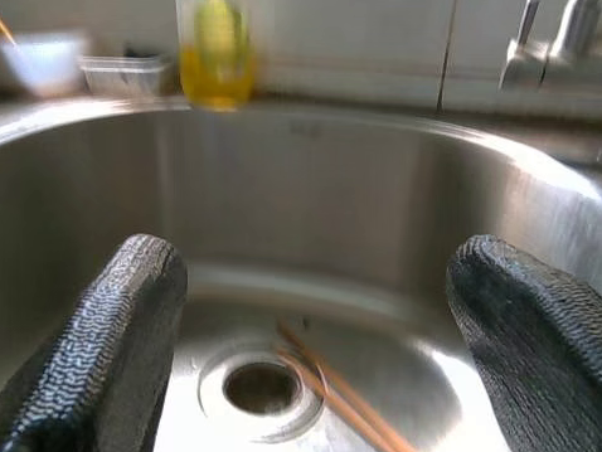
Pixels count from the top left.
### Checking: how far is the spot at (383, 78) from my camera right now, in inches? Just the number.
19.1

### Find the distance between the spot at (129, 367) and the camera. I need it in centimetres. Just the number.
6.6

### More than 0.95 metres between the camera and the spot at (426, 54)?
no

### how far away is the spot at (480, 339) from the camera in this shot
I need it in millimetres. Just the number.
92

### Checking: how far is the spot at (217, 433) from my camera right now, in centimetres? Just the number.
39.0

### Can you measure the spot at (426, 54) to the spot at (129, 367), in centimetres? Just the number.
45.7

